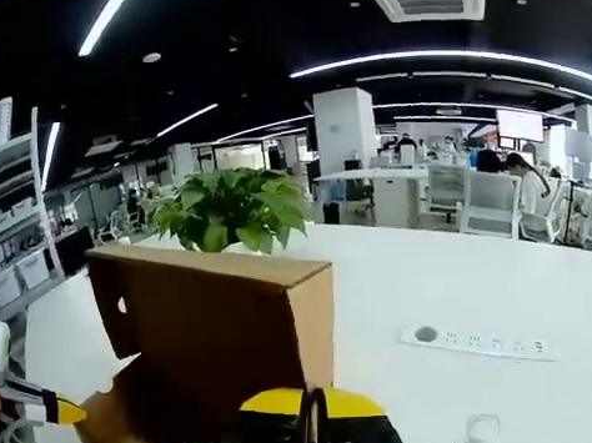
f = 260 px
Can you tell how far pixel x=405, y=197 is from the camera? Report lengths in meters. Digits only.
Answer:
2.919
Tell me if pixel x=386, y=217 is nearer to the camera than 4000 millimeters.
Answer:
Yes
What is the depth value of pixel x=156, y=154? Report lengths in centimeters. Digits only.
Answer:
602.4
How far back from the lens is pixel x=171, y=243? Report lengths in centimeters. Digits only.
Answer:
124.5
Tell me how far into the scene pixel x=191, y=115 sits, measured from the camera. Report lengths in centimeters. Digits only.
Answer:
519.6
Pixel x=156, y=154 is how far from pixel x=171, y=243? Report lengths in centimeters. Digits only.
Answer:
594.7
